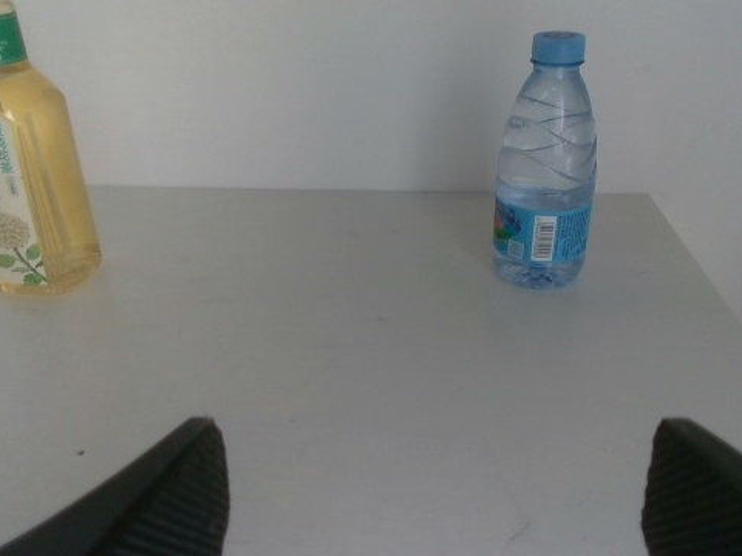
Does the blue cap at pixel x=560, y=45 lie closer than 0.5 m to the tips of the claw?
Yep.
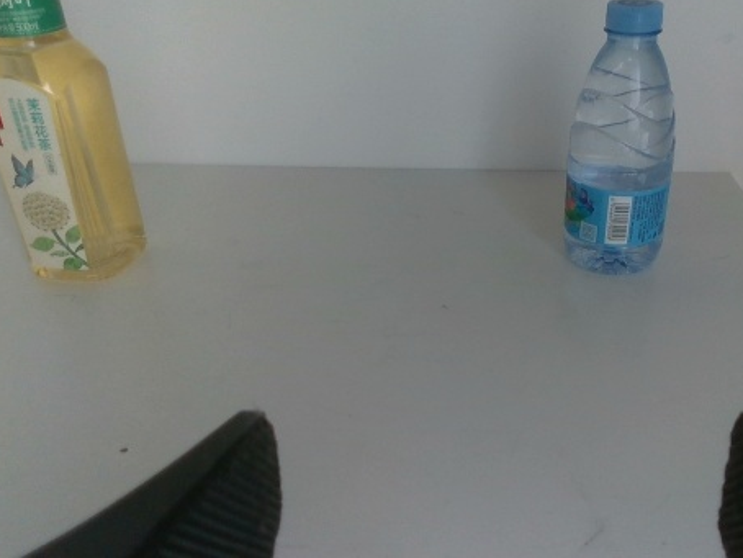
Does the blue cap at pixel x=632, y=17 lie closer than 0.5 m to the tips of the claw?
Yep.
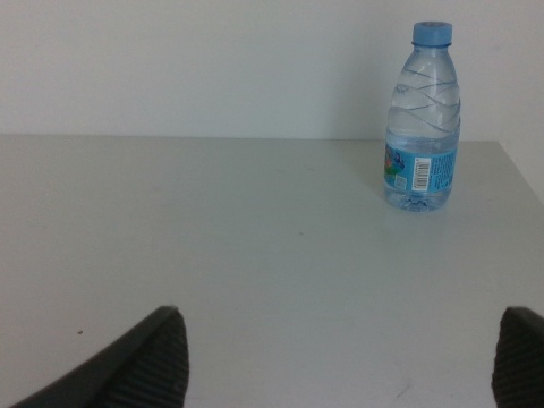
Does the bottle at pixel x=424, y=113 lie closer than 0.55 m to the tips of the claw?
Yep.
